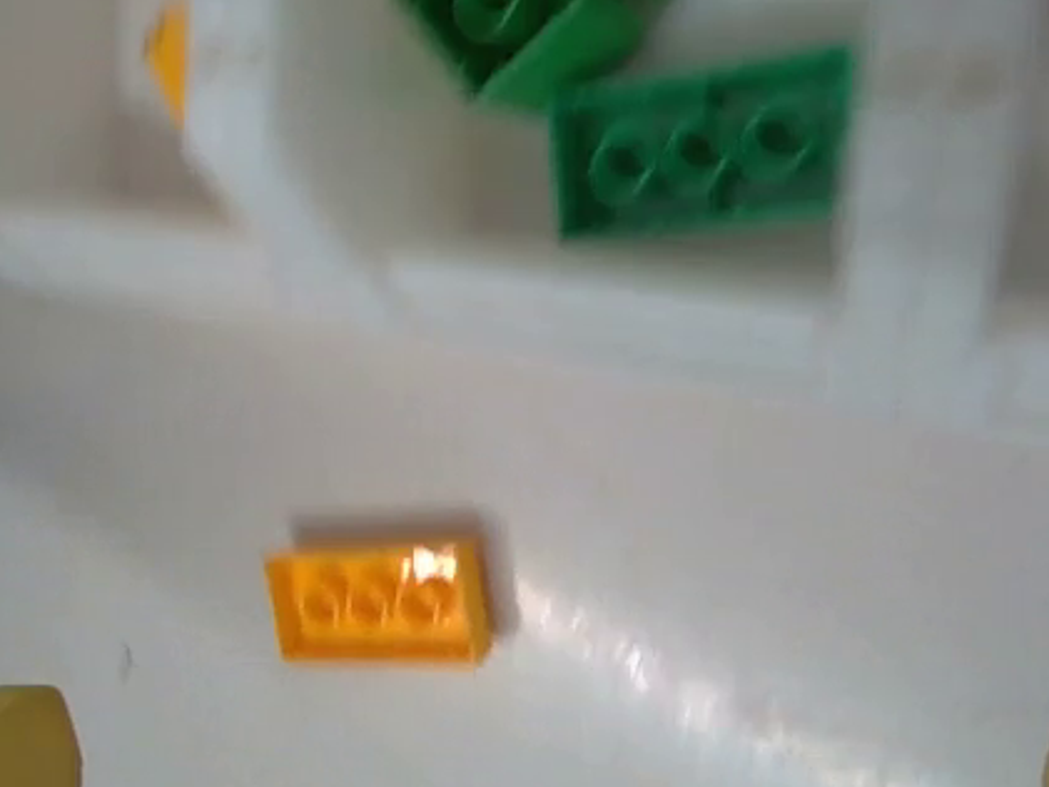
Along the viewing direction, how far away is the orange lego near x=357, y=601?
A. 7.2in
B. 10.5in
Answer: B
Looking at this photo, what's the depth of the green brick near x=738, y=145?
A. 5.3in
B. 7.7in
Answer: B
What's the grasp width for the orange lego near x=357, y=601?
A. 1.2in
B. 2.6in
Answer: A
